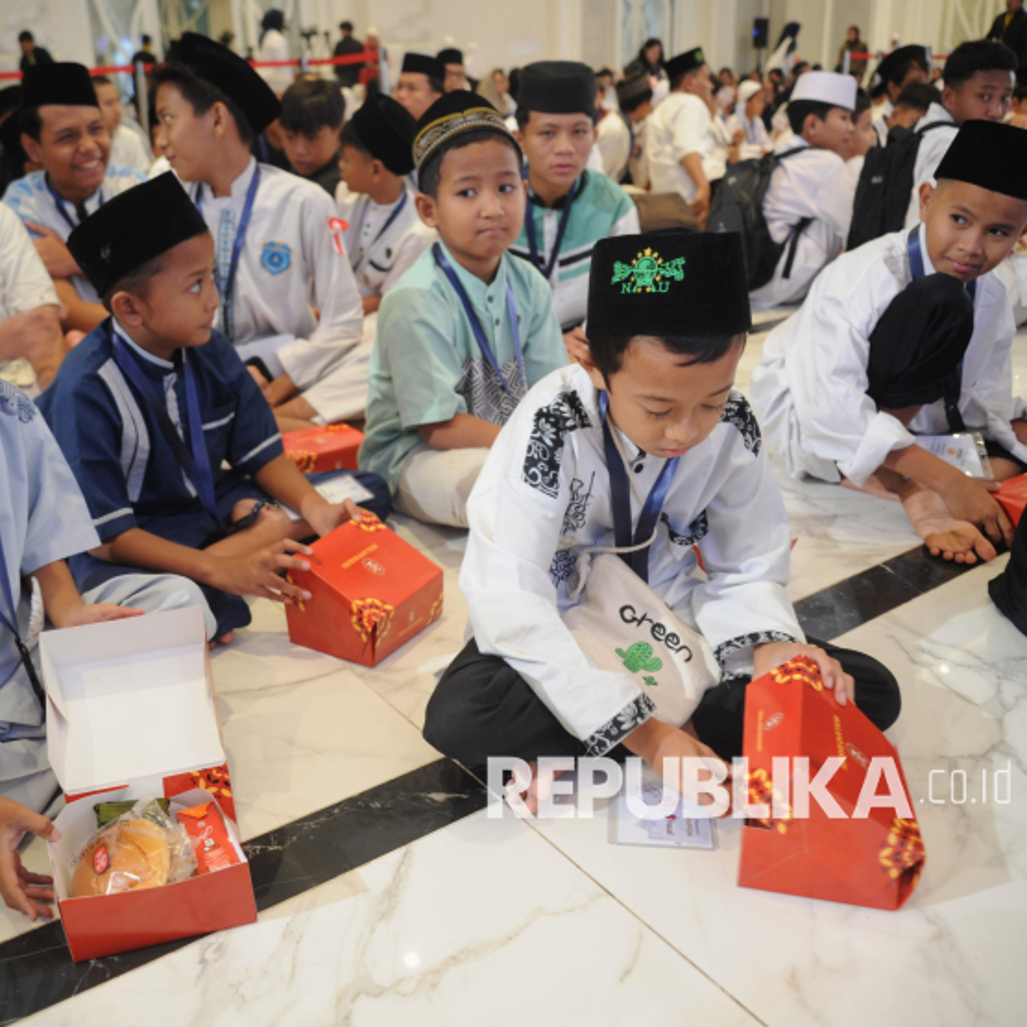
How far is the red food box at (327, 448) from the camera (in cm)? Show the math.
Edge pixels: (282, 441), (363, 436)
Real size ≈ 22.2 cm
Size in the image = √((363 − 282)² + (441 − 436)²) = 81 px
Focal length ≈ 950 px
Depth = focal length × real size ÷ size in the image = 950 × 22.2 ÷ 81 = 260.4 cm
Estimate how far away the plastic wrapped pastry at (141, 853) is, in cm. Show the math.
Edge pixels: (73, 864), (196, 864)
Real size ≈ 16.5 cm
Size in the image = 196 − 73 = 123 px
Depth = focal length × real size ÷ size in the image = 950 × 16.5 ÷ 123 = 127.4 cm
